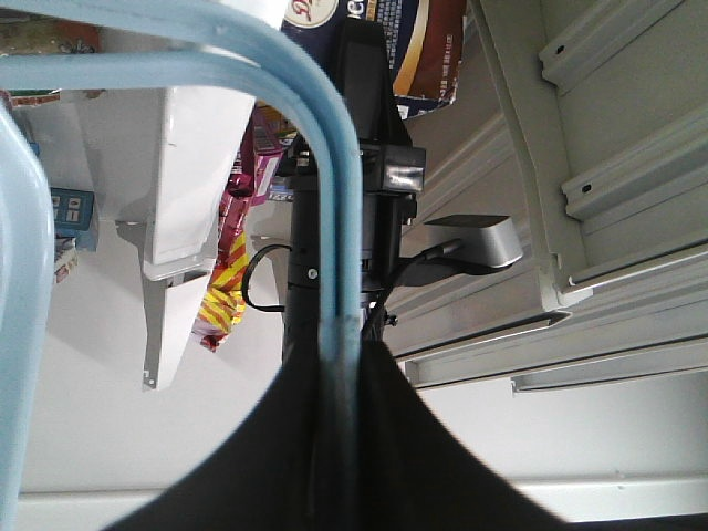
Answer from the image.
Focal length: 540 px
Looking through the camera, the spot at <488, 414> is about 152.8 cm away.
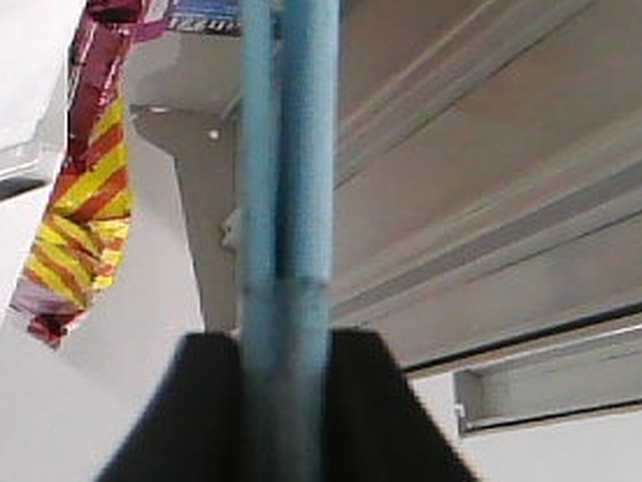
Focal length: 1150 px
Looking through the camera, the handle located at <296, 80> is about 10.7 cm away.
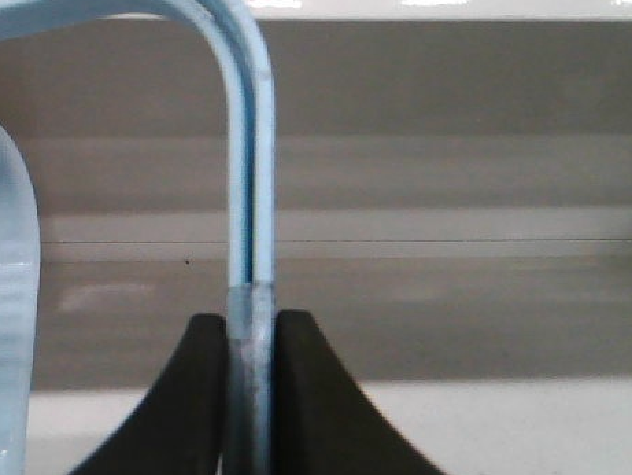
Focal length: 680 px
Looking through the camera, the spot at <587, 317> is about 60.5 cm away.
